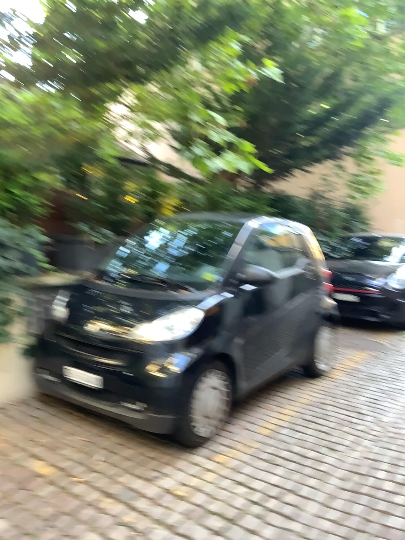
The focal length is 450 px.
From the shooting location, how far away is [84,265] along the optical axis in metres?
3.96

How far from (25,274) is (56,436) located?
1.41m

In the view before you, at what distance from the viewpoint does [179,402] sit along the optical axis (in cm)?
271

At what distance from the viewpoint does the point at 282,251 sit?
13.6ft

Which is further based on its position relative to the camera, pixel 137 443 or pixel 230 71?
pixel 230 71

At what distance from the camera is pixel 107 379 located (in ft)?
8.98

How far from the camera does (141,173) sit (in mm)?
4922

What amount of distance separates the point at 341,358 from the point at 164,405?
2648 mm

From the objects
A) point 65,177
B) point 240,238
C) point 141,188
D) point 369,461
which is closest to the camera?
point 369,461

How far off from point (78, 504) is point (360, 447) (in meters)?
1.74

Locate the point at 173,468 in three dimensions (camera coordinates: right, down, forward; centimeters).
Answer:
(-16, 114, 252)

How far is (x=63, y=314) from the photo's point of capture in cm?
300

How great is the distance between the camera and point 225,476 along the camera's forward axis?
246 cm

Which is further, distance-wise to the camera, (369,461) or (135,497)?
(369,461)

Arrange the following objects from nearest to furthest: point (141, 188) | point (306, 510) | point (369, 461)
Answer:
point (306, 510), point (369, 461), point (141, 188)

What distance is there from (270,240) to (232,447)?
199 cm

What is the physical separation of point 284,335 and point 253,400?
67cm

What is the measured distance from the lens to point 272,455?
271cm

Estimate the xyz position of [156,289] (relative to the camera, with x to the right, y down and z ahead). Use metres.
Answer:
(-0.30, 0.17, 2.99)

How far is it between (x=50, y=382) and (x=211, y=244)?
7.16 ft

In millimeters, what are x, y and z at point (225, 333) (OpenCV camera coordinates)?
(171, 492, 3193)

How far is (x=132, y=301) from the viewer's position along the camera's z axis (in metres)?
2.89

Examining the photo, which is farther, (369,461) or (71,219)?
(71,219)
